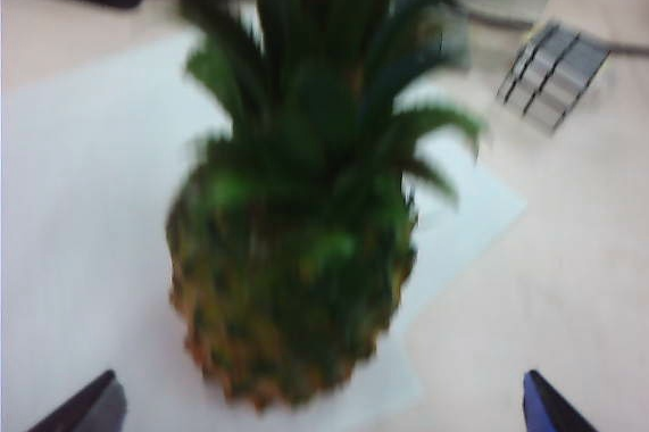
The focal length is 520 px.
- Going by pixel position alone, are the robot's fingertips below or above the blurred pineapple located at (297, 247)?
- below
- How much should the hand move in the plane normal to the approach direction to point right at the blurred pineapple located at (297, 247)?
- 1.5 cm to the left, then 2.2 cm down
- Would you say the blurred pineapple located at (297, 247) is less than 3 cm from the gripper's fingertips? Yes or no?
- no
